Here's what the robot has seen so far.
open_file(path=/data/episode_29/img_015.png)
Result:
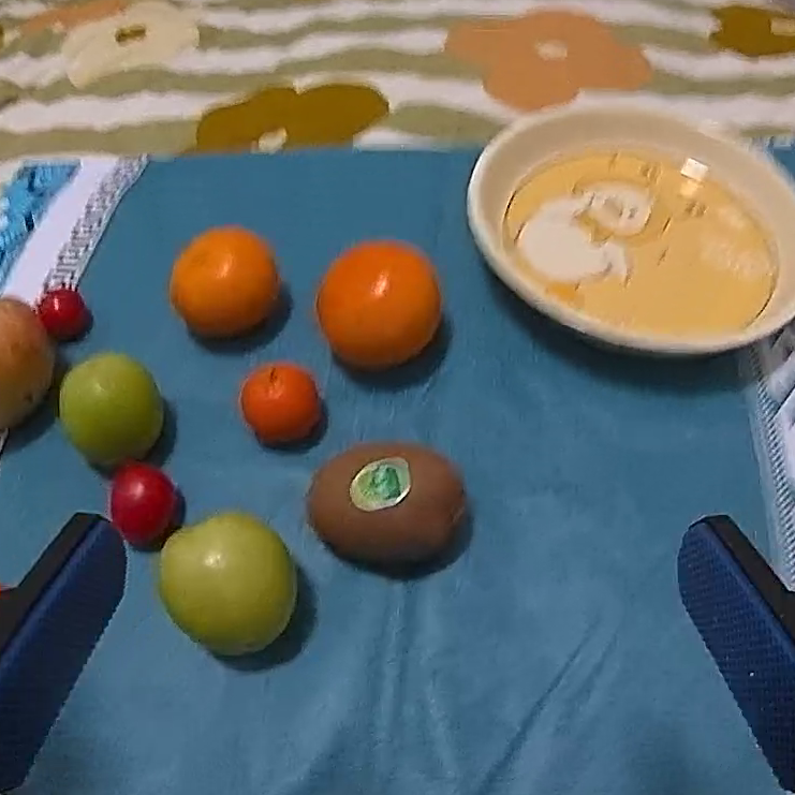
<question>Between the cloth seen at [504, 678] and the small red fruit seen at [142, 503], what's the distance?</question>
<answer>16.8 centimeters</answer>
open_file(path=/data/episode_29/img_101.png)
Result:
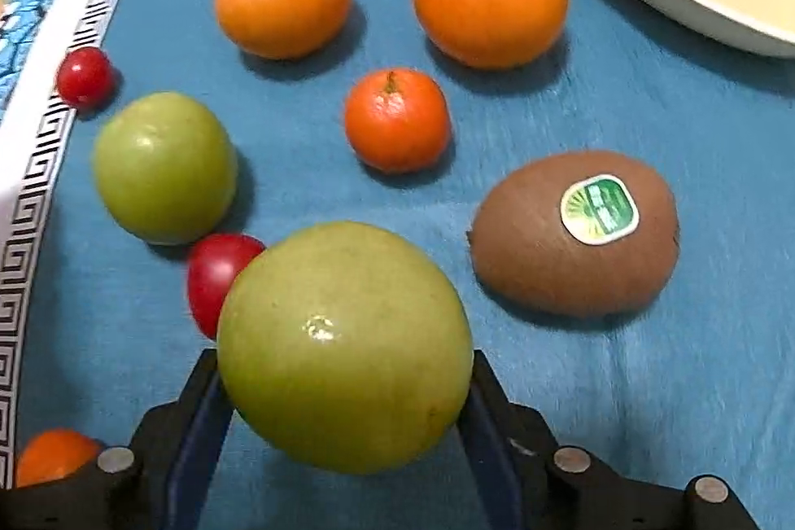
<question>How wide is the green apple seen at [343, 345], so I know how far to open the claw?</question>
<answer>4.9 centimeters</answer>
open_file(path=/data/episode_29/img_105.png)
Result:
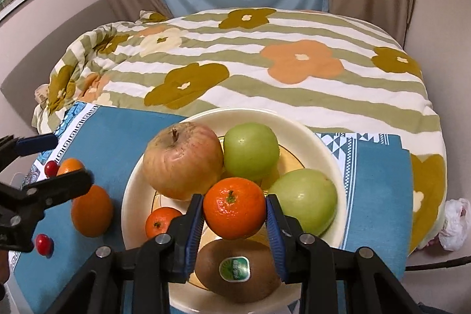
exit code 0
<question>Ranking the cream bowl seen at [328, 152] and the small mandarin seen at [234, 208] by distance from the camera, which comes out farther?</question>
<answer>the cream bowl</answer>
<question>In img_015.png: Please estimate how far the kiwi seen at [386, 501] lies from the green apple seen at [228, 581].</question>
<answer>6.6 centimeters</answer>
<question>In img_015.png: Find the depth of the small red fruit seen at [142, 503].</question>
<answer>26.4 centimeters</answer>
